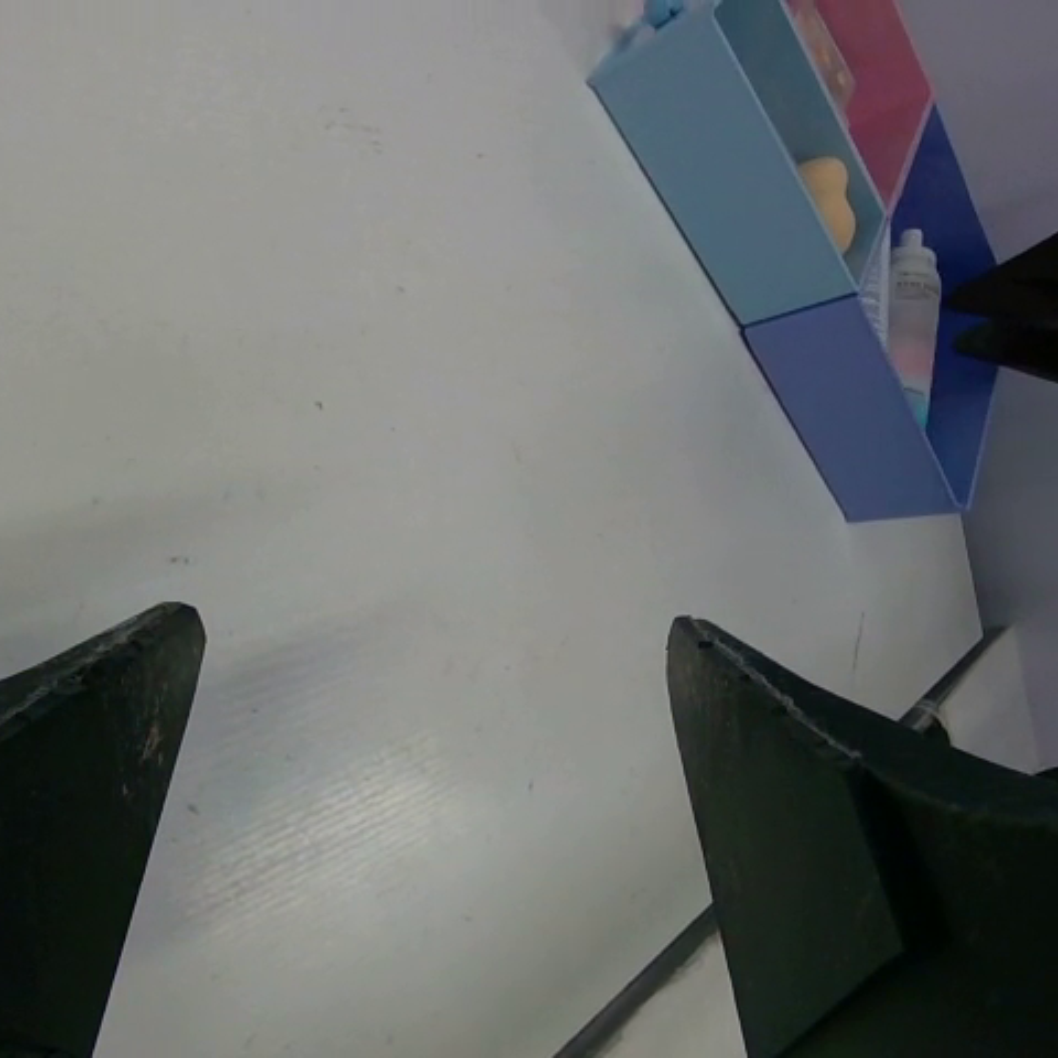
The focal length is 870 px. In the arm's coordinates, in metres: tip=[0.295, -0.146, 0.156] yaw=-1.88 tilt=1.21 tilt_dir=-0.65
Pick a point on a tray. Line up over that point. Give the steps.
Tray: at (728, 201)
Where the gripper would land: (120, 662)
Error right in the image ~ 0.278 m
Error up in the image ~ 0.247 m
Image right, in the arm's axes = (cos(yaw), sin(yaw)) = (cos(-1.88), sin(-1.88)) = (-0.304, -0.953)
Image up, in the arm's axes = (-sin(yaw), cos(yaw)) = (0.953, -0.304)
Move = error right * image right + error up * image up = 0.278 * (-0.304, -0.953) + 0.247 * (0.953, -0.304) = (0.151, -0.340) m
Target = tip + move = (0.295, -0.146) + (0.151, -0.340) = (0.446, -0.486) m
Distance to move = sqrt(0.151**2 + (-0.340)**2) = 0.372 m
Already lined up (within 0.02 m)? 0.372 >= 0.02, so no
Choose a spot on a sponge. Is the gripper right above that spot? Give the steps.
Sponge: at (825, 201)
Where the gripper would land: (120, 662)
Error right in the image ~ 0.329 m
Error up in the image ~ 0.256 m
Image right, in the arm's axes = (cos(yaw), sin(yaw)) = (cos(-1.88), sin(-1.88)) = (-0.304, -0.953)
Image up, in the arm's axes = (-sin(yaw), cos(yaw)) = (0.953, -0.304)
Move = error right * image right + error up * image up = 0.329 * (-0.304, -0.953) + 0.256 * (0.953, -0.304) = (0.144, -0.391) m
Target = tip + move = (0.295, -0.146) + (0.144, -0.391) = (0.439, -0.537) m
Distance to move = sqrt(0.144**2 + (-0.391)**2) = 0.417 m
Lined up (within 0.02 m)? 0.417 >= 0.02, so no
